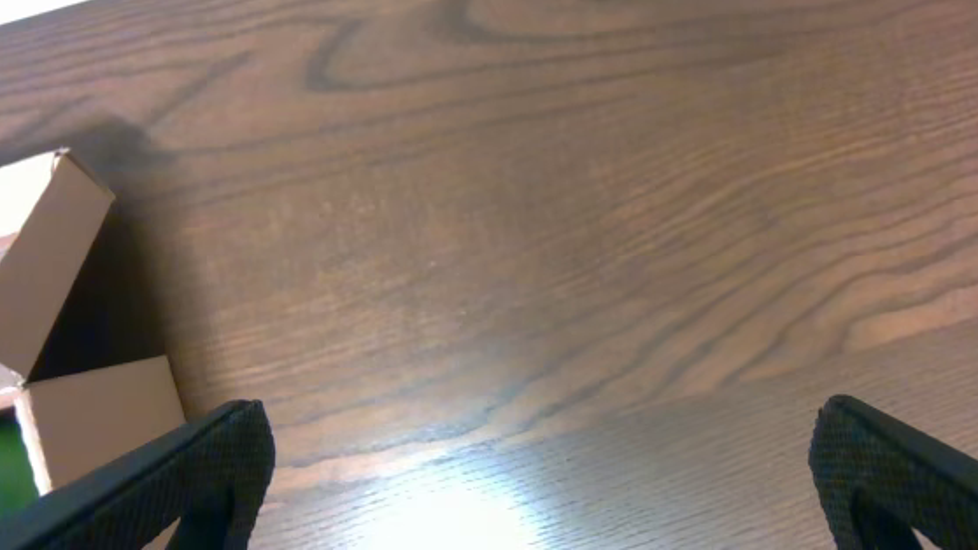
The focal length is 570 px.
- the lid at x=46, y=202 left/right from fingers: 27.0 cm left
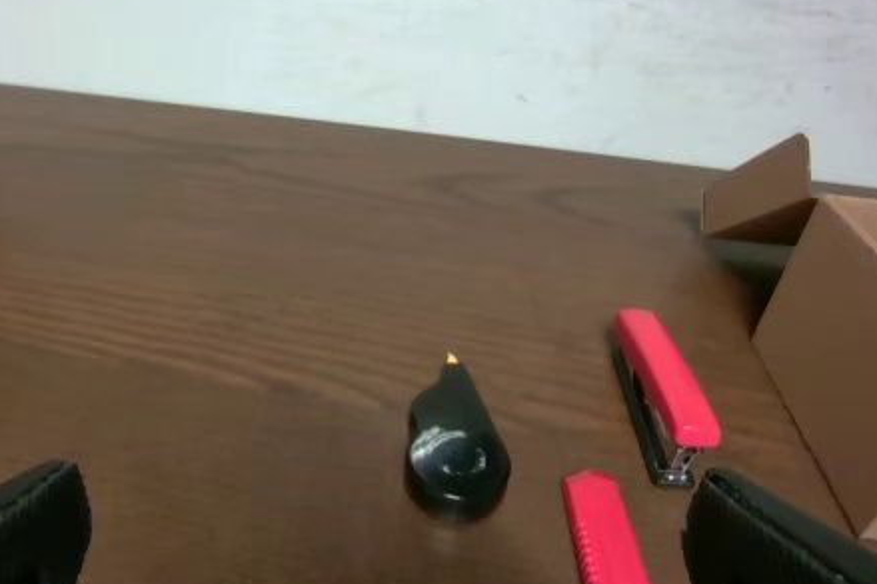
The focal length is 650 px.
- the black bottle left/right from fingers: 3.2 cm right
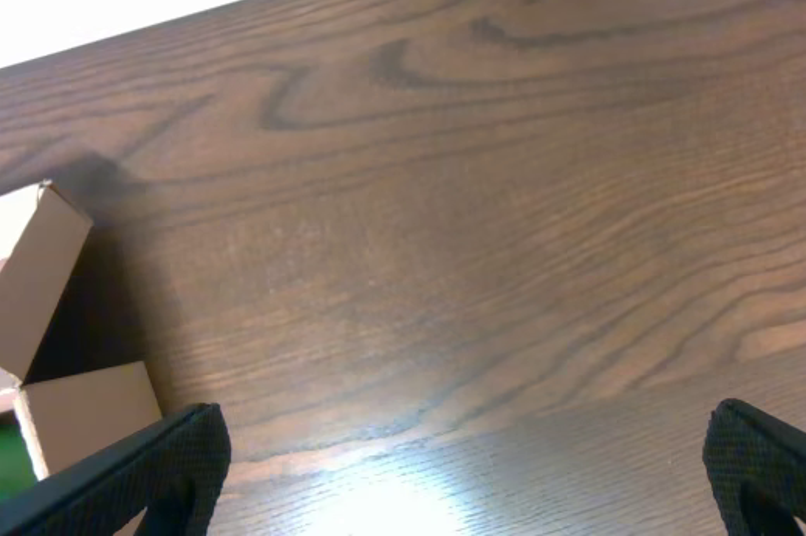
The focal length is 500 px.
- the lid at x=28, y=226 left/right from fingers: 26.8 cm left
